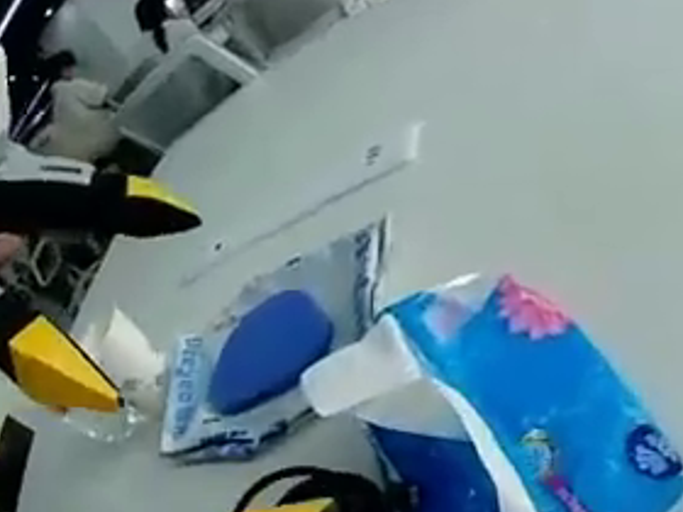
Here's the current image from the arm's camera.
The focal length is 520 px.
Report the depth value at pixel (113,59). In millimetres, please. 3051
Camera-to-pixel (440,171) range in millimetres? 370
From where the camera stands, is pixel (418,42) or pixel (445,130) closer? pixel (445,130)
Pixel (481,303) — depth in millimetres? 214
